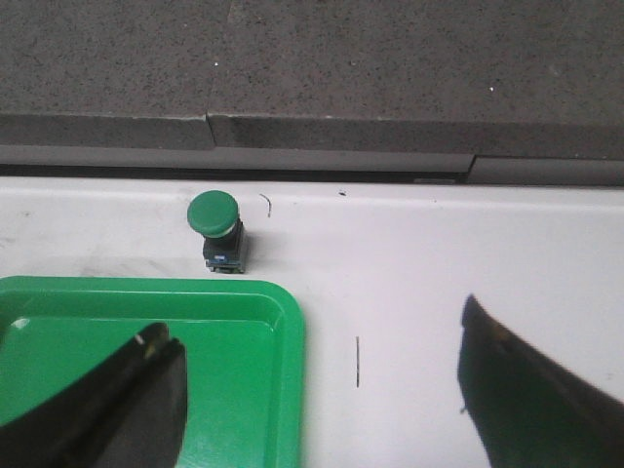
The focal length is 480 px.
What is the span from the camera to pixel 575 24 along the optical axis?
425mm

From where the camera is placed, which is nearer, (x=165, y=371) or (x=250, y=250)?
(x=165, y=371)

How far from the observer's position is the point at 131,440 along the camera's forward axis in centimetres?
8.8

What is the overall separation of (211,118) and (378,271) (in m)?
0.186

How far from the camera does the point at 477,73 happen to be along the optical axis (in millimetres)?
396

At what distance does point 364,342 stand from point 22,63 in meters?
0.369

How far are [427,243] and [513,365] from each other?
33.9 cm

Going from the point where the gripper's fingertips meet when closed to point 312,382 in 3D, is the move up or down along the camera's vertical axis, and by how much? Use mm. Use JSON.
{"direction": "down", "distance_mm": 88}

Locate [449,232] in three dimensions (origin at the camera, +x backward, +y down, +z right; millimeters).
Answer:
(-425, 9, 125)

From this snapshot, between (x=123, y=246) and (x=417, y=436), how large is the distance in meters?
0.285

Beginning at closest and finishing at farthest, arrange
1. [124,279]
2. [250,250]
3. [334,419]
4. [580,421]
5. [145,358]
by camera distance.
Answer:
[580,421] < [145,358] < [334,419] < [124,279] < [250,250]

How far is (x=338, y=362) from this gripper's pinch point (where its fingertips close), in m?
0.263

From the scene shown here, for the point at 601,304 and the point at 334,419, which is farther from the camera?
the point at 601,304

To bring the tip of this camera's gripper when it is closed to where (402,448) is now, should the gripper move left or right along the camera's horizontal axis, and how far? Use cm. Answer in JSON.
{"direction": "right", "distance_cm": 6.2}

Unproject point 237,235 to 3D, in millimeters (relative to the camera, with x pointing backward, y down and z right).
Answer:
(-379, 10, -57)

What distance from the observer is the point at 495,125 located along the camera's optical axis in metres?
0.369

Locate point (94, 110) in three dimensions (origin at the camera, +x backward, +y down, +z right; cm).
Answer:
(-38.2, -8.9, -17.0)

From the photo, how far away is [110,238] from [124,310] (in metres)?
0.080

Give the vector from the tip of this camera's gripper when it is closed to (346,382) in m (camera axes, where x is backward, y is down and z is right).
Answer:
(-0.243, 0.087, 0.025)

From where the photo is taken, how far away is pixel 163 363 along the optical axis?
0.102m

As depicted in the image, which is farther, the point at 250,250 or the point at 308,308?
the point at 250,250

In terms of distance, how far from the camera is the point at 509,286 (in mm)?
397

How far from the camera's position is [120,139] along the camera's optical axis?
15.86 inches

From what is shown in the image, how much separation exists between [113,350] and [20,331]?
7.8 cm

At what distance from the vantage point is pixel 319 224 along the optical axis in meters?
0.432

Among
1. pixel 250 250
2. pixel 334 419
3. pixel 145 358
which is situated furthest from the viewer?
pixel 250 250

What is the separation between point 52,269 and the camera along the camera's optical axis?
0.414 metres
